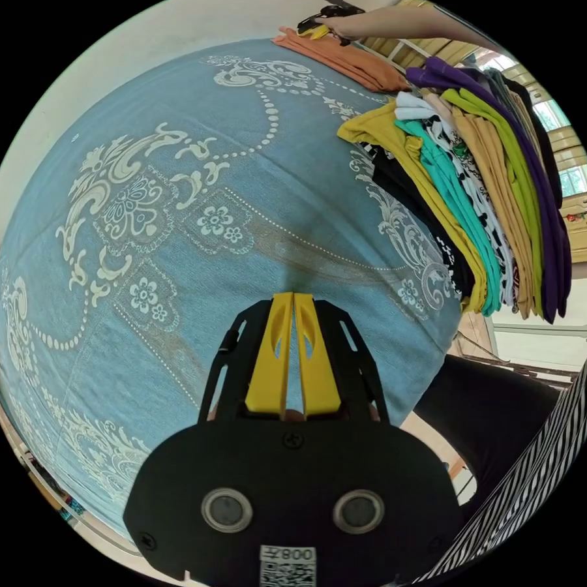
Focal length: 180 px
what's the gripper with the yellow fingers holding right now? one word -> Nothing
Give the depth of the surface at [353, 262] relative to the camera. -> 8.2 inches.
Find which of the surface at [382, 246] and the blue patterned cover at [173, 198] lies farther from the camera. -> The surface at [382, 246].
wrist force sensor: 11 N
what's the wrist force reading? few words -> It reads 11 N
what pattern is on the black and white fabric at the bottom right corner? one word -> Stripes
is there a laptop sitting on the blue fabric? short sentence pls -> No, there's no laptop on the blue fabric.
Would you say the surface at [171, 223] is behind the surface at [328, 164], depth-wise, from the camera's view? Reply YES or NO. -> NO.
